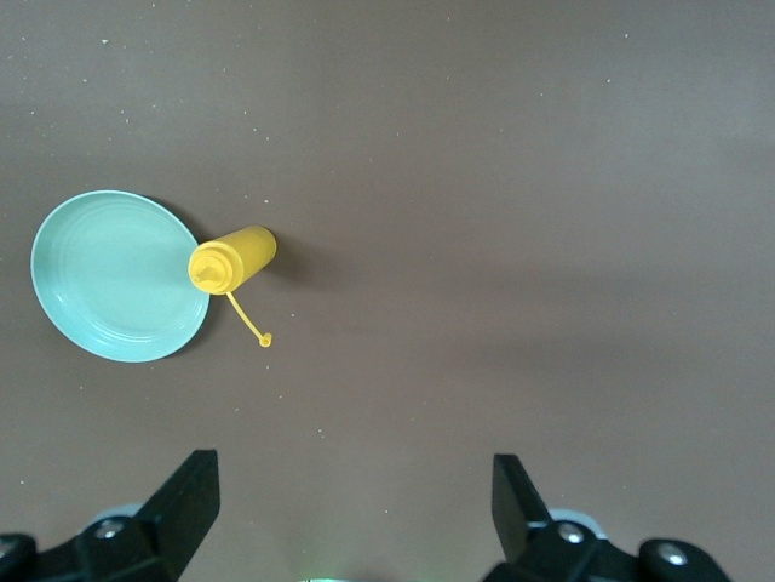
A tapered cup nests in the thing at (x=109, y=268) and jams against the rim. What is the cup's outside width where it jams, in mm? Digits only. 182
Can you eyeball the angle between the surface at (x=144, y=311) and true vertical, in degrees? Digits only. 87
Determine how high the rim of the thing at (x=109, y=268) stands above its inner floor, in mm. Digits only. 19
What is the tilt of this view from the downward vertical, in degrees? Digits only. 15
